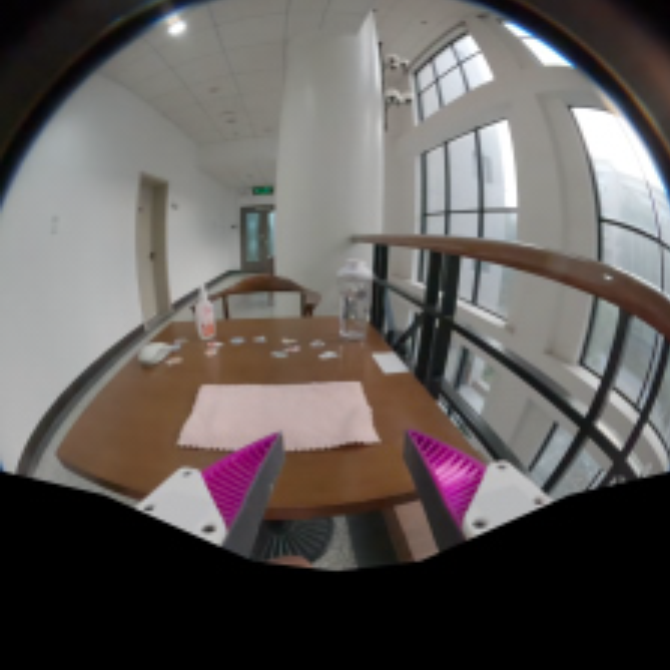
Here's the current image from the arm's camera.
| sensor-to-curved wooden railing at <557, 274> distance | 28 cm |
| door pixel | <154, 244> |
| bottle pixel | <205, 310> |
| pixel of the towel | <280, 416> |
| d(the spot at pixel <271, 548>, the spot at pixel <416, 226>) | 650 cm |
